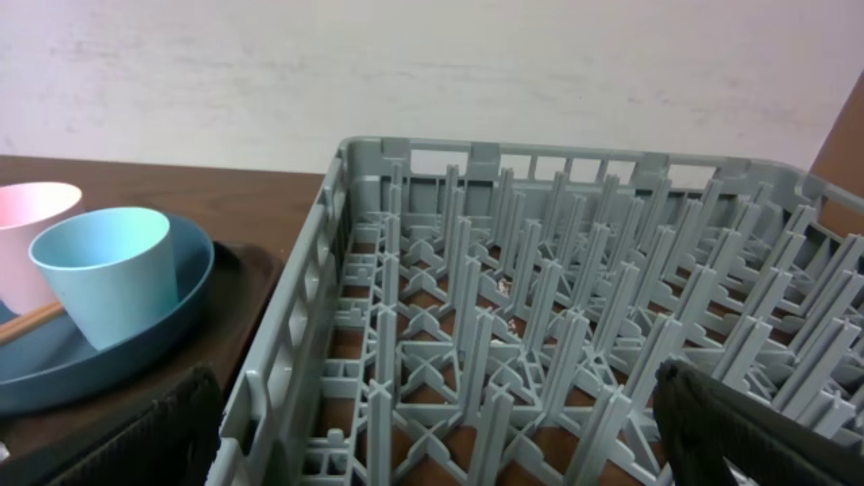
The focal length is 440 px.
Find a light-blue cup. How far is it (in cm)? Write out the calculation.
Pixel: (122, 238)
Edge pixels: (83, 214), (155, 322)
Size in pixels = sqrt((155 - 83)**2 + (322 - 214)**2) = 130 px
True size ~ 9.1 cm
Depth = focal length * true size / size in pixels = 440 * 9.1 / 130 = 30.8 cm
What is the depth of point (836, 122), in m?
0.567
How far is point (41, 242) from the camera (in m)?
0.273
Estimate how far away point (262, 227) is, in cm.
47.8
